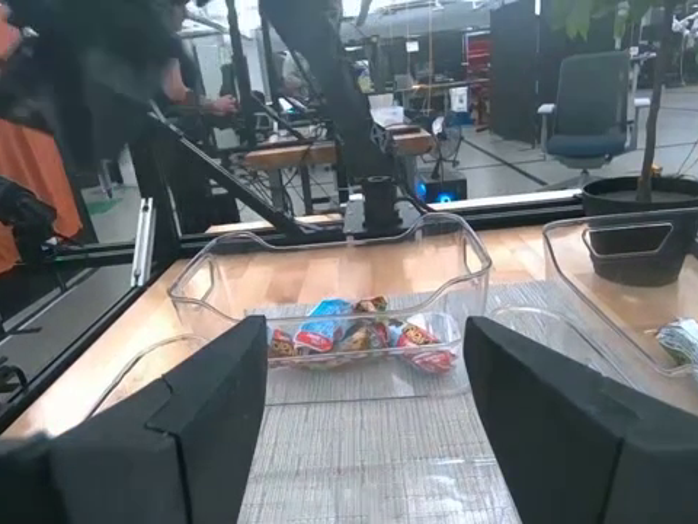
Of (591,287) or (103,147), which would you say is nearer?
(103,147)

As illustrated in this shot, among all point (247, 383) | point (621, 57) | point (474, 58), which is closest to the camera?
point (247, 383)

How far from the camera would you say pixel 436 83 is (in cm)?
395.9

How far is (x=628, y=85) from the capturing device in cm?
262.4

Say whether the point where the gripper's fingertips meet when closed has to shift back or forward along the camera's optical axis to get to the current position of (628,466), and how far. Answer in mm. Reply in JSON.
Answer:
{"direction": "back", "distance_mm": 50}

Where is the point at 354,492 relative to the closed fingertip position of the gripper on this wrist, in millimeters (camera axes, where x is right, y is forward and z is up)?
(-2, 186, -129)

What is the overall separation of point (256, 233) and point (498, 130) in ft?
12.53

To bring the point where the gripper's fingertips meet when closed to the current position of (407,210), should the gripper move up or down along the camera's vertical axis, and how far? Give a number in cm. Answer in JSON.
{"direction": "up", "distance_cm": 10.2}

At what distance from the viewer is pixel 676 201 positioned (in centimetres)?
50.5

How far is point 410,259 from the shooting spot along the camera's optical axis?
26.48 inches

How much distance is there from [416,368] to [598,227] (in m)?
0.29

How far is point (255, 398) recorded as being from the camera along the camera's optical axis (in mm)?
87

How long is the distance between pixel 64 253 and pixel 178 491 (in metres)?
0.94

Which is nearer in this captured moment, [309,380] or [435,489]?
[435,489]

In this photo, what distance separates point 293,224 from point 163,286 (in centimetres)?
22.8

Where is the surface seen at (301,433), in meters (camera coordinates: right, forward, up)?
(-0.037, 0.353, -0.131)

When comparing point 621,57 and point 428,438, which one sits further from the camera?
point 621,57

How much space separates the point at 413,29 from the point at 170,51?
13.024 ft

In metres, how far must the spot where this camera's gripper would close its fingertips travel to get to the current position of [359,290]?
0.48

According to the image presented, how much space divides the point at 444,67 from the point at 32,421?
13.455ft

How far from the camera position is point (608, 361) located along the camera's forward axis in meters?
0.40

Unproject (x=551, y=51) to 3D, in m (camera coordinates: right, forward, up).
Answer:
(1.563, 3.635, 1.625)

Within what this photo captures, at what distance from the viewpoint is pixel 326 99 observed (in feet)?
1.92

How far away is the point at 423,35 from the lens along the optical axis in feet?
12.44

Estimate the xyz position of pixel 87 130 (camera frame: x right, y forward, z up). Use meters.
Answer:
(-0.139, 0.239, 0.070)

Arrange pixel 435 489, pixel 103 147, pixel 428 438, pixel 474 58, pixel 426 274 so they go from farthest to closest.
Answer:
pixel 474 58, pixel 426 274, pixel 428 438, pixel 435 489, pixel 103 147

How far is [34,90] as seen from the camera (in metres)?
0.26
